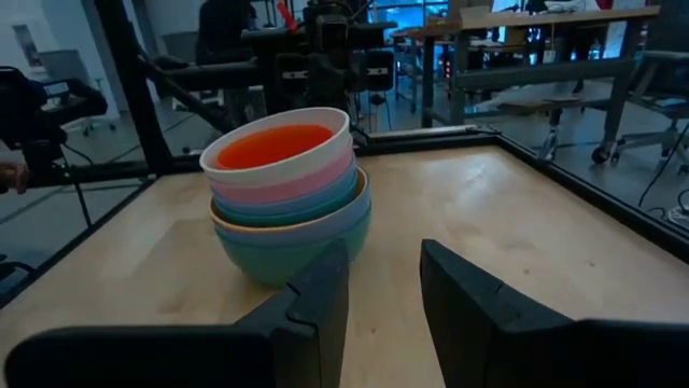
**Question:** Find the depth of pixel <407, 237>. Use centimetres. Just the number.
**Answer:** 44.1

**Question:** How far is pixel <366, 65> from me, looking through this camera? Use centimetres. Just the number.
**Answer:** 55.6

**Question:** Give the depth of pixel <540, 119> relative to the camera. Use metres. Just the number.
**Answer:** 3.404

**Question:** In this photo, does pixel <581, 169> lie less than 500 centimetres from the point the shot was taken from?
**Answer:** yep

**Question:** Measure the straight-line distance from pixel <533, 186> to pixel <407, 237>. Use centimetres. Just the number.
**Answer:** 25.2

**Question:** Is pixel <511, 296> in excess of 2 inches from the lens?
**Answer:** yep

